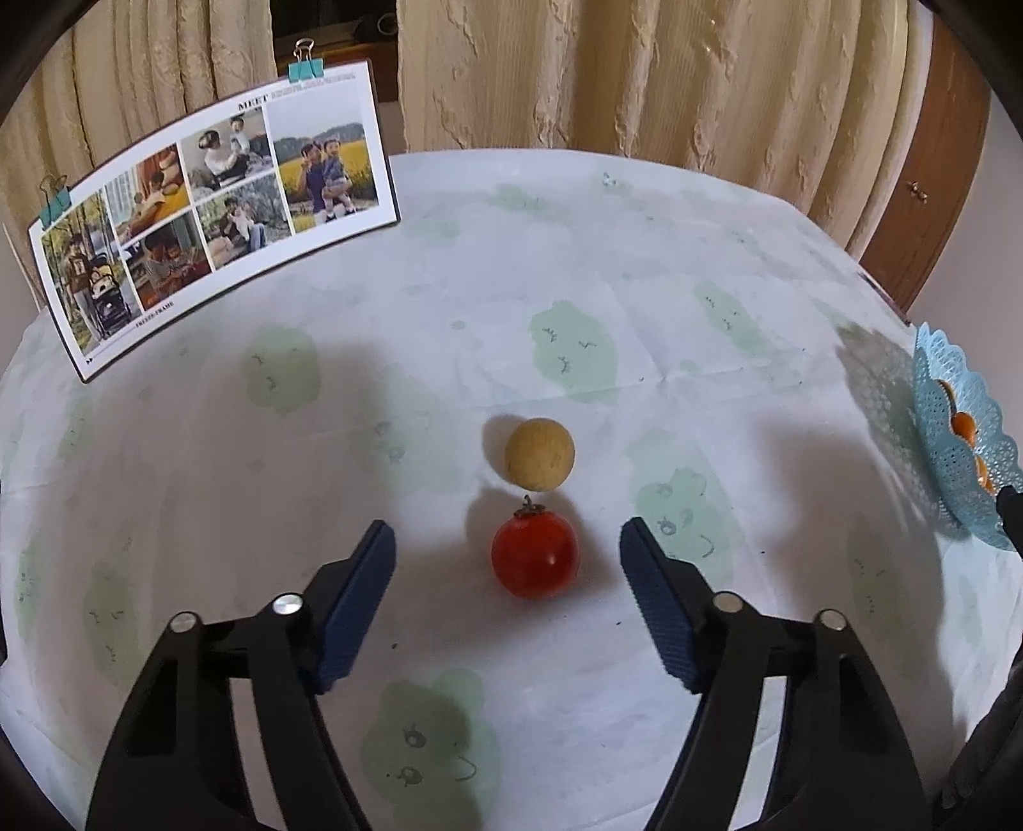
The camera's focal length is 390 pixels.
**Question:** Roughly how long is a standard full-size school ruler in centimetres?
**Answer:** About 30 centimetres

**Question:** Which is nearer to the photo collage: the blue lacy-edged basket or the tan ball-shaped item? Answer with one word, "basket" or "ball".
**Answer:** Ball

**Question:** Does the tan round fruit near column 539, row 454 have a width larger than 6 cm? Return a boolean.
**Answer:** false

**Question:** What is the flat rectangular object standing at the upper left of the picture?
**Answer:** It is a board or sheet showing a collage of family photos.

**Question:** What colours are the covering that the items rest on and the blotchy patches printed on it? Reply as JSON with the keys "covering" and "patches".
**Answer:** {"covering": "white", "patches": "green"}

